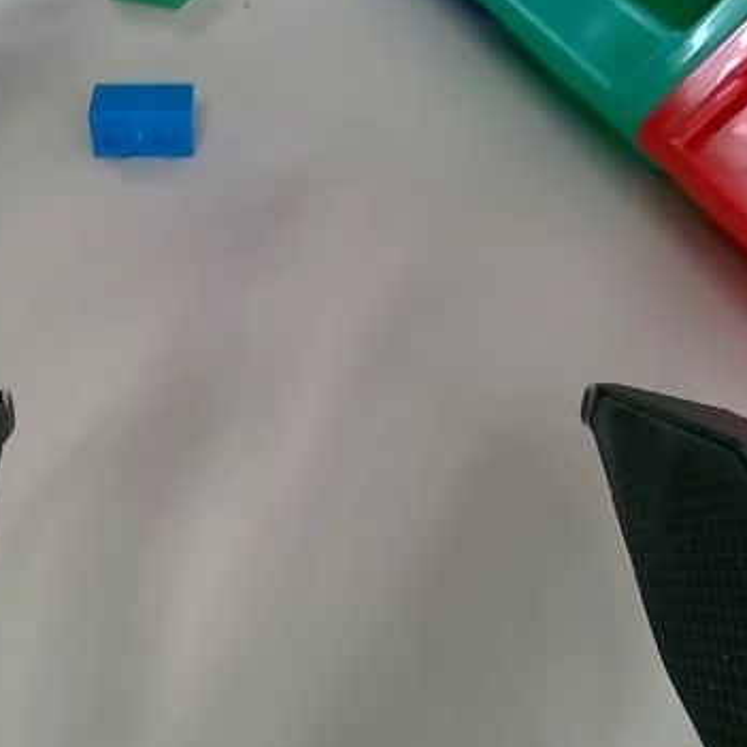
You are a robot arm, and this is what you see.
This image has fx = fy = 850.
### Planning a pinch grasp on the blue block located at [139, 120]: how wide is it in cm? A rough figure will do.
2 cm

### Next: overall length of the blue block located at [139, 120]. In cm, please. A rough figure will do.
3 cm

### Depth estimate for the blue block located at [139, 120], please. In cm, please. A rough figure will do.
25 cm

